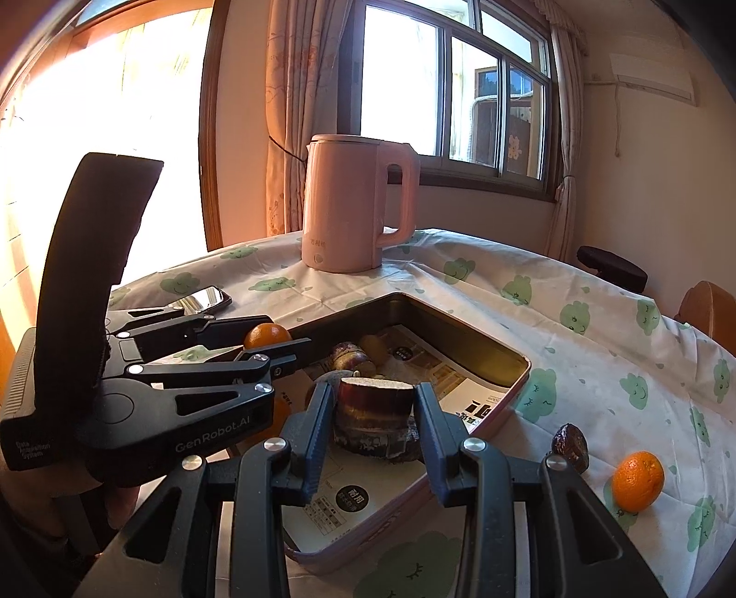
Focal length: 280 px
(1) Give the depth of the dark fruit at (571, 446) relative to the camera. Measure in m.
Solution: Approximately 0.138 m.
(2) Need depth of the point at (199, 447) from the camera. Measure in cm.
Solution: Approximately 7.5 cm.
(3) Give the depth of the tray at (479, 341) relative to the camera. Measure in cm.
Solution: Approximately 22.1 cm.
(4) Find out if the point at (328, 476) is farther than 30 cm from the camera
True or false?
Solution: False.
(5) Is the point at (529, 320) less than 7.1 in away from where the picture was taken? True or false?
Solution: False.
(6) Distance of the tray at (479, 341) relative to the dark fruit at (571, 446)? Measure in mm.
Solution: Approximately 115 mm.
